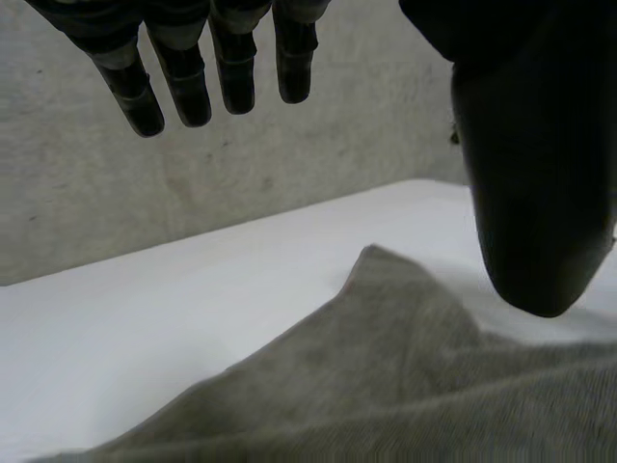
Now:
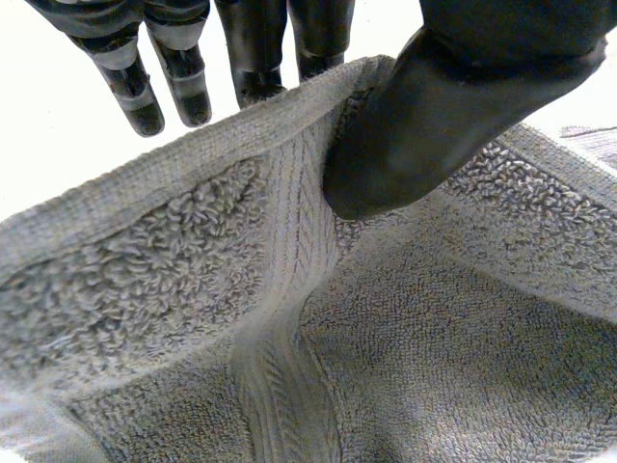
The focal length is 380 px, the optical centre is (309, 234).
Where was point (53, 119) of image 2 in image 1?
out of view
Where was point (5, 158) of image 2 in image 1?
out of view
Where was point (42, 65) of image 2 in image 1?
out of view
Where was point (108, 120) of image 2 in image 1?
out of view
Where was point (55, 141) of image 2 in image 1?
out of view
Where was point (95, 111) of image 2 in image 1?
out of view
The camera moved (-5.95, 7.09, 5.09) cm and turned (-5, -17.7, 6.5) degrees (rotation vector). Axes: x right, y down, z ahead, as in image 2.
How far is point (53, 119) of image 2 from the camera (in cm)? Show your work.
Same point in image 1: out of view, so can't triangulate
Estimated depth ≈ 58.4 cm
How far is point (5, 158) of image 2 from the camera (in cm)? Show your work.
Same point in image 1: out of view, so can't triangulate
Estimated depth ≈ 58.2 cm
